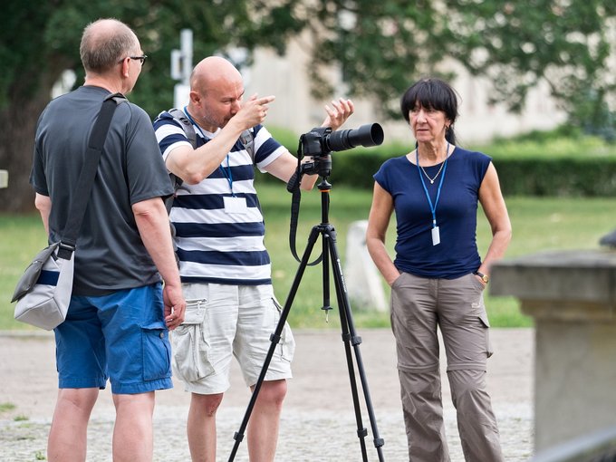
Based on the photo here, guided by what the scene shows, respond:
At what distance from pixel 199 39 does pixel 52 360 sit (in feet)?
94.9

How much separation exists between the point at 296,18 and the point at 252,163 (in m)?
41.3

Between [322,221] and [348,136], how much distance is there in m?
0.55

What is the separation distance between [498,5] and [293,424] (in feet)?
118

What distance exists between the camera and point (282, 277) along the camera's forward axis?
1174 inches

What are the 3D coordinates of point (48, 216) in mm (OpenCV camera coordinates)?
(-1011, -55, 9758)

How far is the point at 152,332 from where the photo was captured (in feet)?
30.8

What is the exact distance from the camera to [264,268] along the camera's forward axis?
34.8 ft

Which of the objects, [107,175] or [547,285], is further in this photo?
[107,175]

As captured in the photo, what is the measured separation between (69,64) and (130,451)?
135 ft

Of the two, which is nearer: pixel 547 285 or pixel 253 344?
pixel 547 285

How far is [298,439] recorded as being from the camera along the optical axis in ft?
43.9

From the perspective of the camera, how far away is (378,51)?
160 feet

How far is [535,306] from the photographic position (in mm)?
5609

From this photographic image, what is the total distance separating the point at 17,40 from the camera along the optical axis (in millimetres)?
47687

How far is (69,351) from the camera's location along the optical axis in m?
9.53

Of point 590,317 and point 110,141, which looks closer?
point 590,317

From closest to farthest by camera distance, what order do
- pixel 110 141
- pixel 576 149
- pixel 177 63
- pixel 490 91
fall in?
pixel 110 141
pixel 177 63
pixel 490 91
pixel 576 149

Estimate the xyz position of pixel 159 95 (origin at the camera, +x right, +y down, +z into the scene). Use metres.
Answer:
(-2.64, -2.41, 44.56)

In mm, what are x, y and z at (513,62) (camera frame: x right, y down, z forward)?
(4178, -3440, 51000)

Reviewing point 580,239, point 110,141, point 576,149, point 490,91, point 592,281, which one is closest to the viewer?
point 592,281

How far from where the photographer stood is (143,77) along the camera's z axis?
1772 inches

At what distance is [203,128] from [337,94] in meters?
48.6
